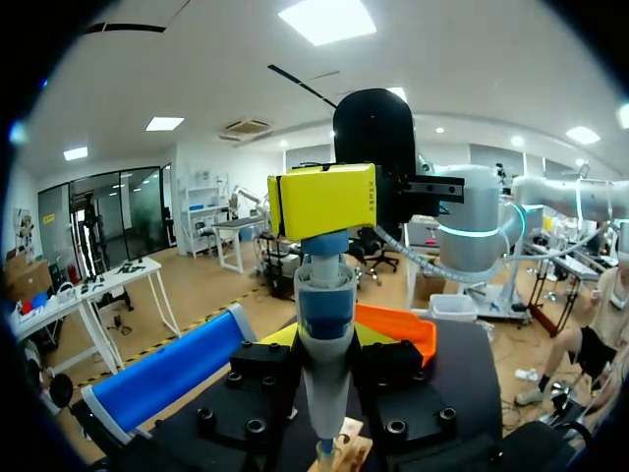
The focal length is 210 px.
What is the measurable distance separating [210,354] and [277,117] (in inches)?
157.30

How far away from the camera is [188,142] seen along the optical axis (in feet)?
11.848

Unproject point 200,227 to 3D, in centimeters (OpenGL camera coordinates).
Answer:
(-259.6, 38.0, -384.0)

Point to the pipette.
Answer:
(326, 296)

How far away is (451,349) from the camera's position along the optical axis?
0.483 meters

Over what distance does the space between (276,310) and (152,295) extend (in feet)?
6.465

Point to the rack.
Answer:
(351, 458)

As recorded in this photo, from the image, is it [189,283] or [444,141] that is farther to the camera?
[444,141]

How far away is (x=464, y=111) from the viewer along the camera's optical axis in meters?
2.314

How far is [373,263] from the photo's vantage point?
10.973 ft

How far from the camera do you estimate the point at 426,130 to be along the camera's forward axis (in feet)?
11.562

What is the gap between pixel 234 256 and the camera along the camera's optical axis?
3.862 meters

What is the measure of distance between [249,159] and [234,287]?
4.096m

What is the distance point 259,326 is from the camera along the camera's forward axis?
179.1cm

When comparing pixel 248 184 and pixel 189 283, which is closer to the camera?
pixel 189 283

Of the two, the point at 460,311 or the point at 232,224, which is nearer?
the point at 460,311

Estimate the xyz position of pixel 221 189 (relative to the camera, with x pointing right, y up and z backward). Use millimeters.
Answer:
(-2530, 1389, -4572)

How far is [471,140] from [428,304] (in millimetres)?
4048

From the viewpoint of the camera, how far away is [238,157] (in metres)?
4.923
